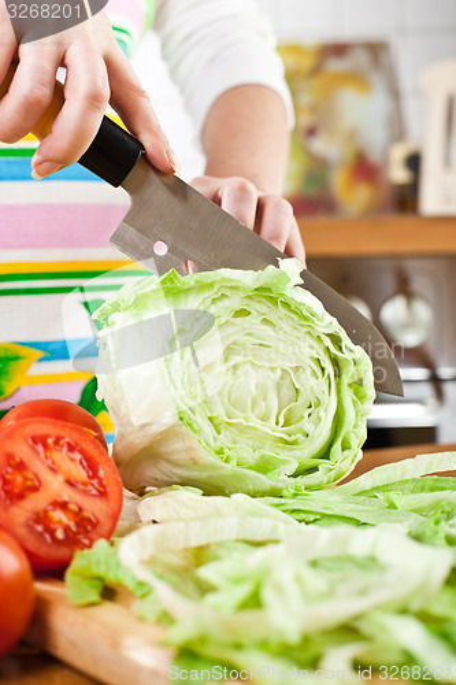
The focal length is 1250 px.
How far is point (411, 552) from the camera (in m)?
0.480
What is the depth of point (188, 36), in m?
0.891
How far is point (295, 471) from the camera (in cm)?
65.1
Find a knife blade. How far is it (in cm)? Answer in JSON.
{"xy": [223, 244], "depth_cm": 67.4}
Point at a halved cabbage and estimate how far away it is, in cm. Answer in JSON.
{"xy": [230, 382], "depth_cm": 63.9}
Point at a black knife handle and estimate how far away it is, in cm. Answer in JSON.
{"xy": [112, 152], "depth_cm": 64.6}
